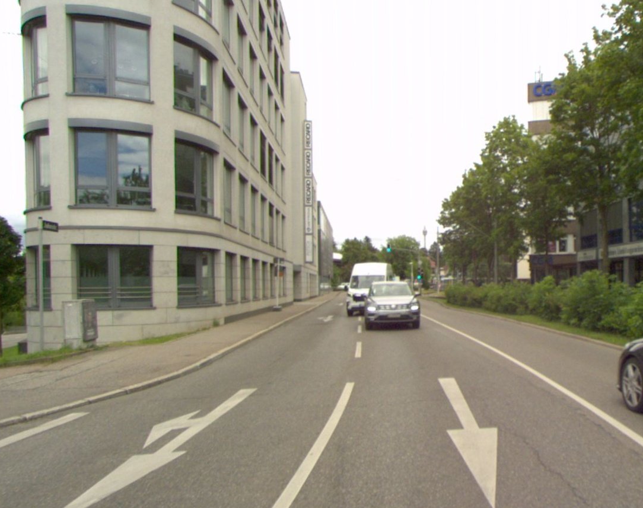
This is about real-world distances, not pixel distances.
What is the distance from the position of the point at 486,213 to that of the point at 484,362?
4073 centimetres

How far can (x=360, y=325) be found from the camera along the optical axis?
69.1 feet

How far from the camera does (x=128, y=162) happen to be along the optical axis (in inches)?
964

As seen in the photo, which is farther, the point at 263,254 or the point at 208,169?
the point at 263,254

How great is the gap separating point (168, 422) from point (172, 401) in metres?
1.38

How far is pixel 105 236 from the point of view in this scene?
18.8 m

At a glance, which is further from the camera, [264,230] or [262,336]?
[264,230]

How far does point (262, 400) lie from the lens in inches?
324

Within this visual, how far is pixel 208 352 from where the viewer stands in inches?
544

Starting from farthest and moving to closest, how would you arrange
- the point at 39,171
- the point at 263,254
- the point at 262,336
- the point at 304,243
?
the point at 304,243, the point at 263,254, the point at 39,171, the point at 262,336

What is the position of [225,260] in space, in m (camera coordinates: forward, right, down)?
(21.98, -3.19, 0.30)

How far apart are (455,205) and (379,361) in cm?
4876

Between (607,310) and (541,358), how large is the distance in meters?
4.19

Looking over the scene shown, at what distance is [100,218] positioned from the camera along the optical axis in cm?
1887

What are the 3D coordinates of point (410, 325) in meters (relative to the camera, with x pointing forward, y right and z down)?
(17.62, 3.02, 2.36)

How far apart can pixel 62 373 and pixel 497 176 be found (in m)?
35.8

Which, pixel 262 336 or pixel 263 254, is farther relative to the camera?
pixel 263 254

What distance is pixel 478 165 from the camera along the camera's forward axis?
4849 cm

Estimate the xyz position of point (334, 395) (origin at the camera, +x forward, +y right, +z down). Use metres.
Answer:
(8.17, 0.27, 2.10)

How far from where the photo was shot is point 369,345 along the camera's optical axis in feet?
47.0

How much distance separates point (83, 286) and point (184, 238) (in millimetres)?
3159

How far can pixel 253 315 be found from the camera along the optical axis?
26.9 meters

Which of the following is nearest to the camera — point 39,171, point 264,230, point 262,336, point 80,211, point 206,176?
point 262,336
